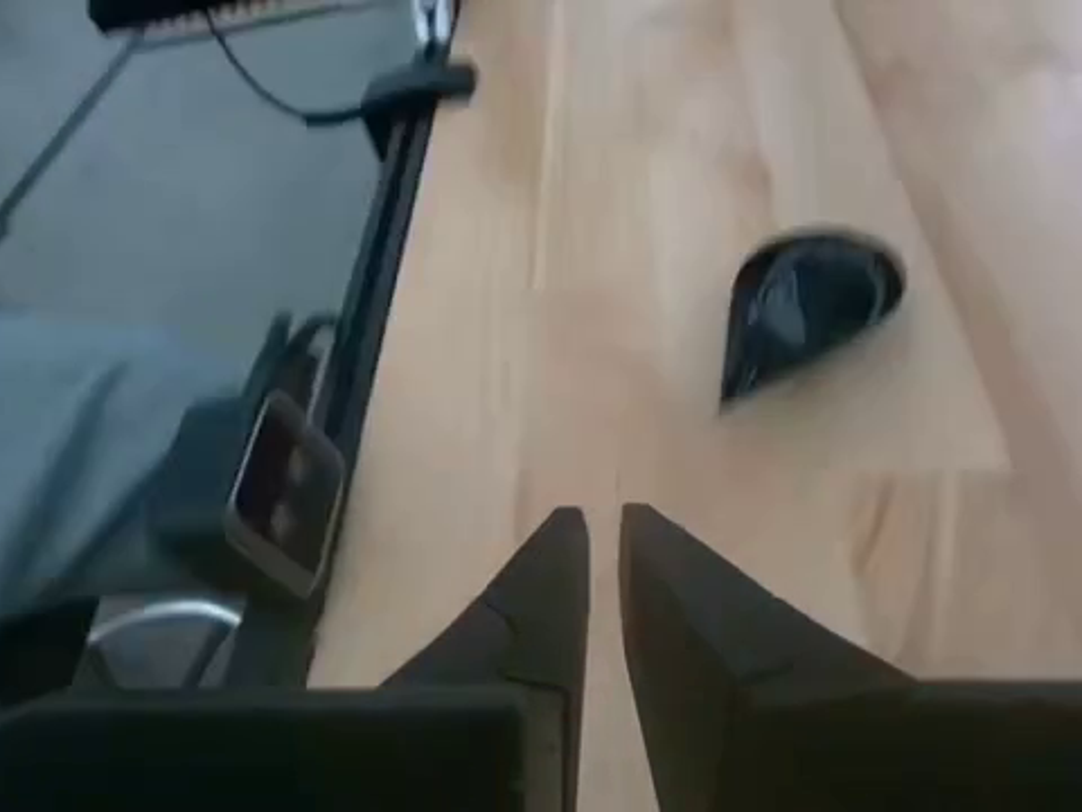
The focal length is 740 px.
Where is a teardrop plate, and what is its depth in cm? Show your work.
Position in the image: (812, 305)
Edge pixels: (727, 334), (890, 252)
Size in pixels = √((890 − 727)² + (334 − 252)²) = 182 px
Physical size ≈ 6.0 cm
Distance from the camera = focal length × physical size ÷ size in pixels = 740 × 6.0 ÷ 182 = 24.4 cm
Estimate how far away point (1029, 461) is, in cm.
19.6
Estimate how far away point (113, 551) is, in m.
0.459
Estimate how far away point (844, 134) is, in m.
0.290
